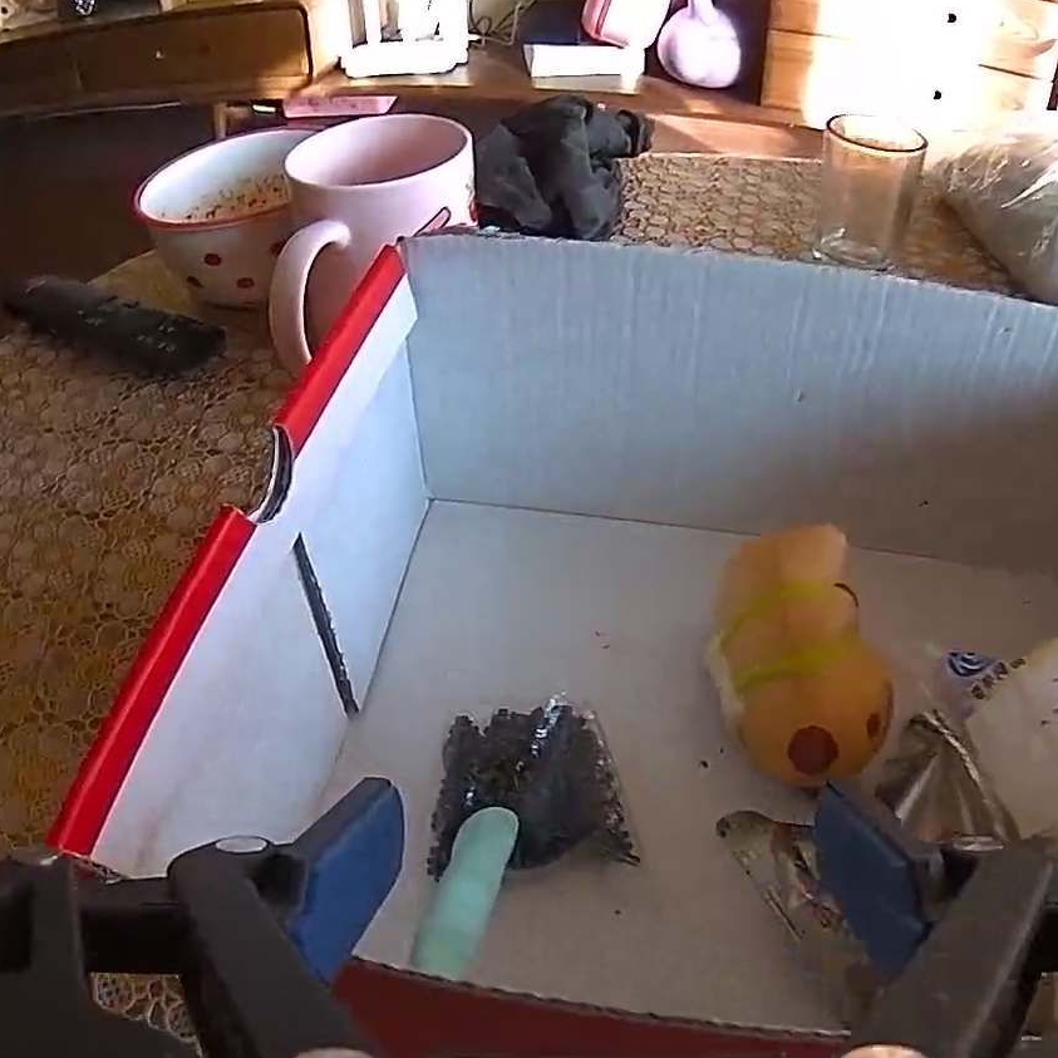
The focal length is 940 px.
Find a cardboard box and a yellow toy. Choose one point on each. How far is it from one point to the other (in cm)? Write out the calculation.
Cardboard box: at (532, 446), depth: about 32.1 cm
Yellow toy: at (805, 689), depth: about 24.7 cm
Gap across the image: about 10.8 cm
Depth gap = 32.1 - 24.7 = 7.4 cm
Total distance = sqrt(gap across the image^2 + depth gap^2) = sqrt(10.8^2 + 7.4^2) = 13.1 cm
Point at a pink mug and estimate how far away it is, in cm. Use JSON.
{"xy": [372, 157], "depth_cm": 38.5}
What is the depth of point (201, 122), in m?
1.711
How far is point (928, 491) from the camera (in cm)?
31.0
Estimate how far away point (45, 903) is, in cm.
7.8
